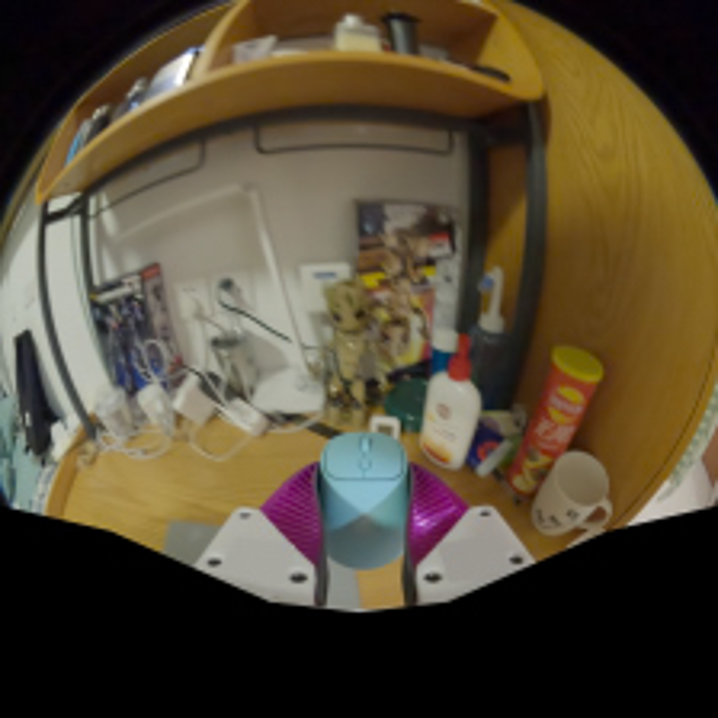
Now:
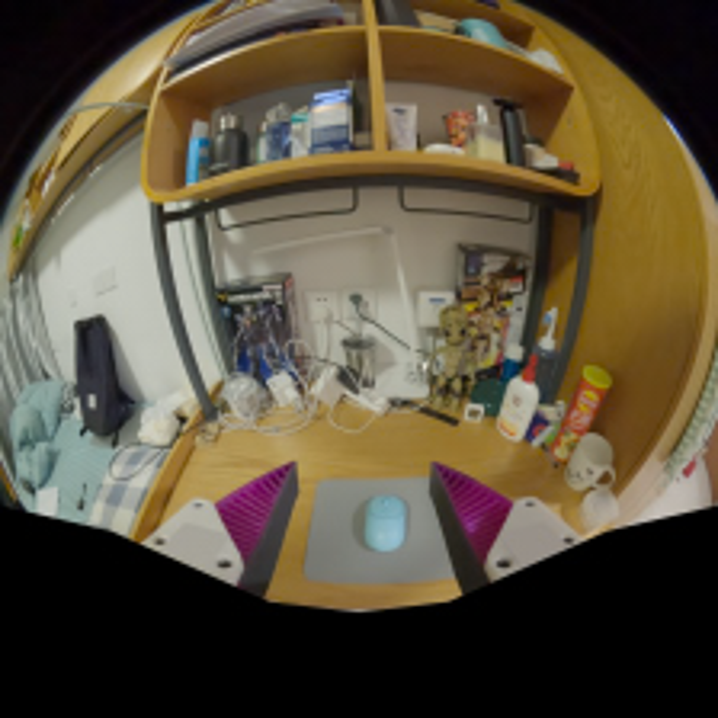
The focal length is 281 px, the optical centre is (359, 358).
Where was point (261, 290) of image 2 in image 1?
[122, 284]
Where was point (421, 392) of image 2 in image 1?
[313, 403]
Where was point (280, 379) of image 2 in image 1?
[150, 391]
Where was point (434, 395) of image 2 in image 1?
[327, 407]
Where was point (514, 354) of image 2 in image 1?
[444, 343]
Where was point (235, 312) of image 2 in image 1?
[104, 314]
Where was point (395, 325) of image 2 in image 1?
[281, 315]
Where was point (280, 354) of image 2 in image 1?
[148, 361]
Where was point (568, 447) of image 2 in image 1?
[536, 474]
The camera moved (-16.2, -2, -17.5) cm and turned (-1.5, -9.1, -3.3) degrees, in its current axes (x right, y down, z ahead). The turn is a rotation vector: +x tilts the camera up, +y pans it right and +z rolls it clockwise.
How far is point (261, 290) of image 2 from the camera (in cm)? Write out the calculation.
In image 1: (122, 284)
Lens distortion: too large to triangulate
Depth by eye ≈ 62.2 cm
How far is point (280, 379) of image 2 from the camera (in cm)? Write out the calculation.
In image 1: (150, 391)
Lens distortion: too large to triangulate
Depth by eye ≈ 70.4 cm
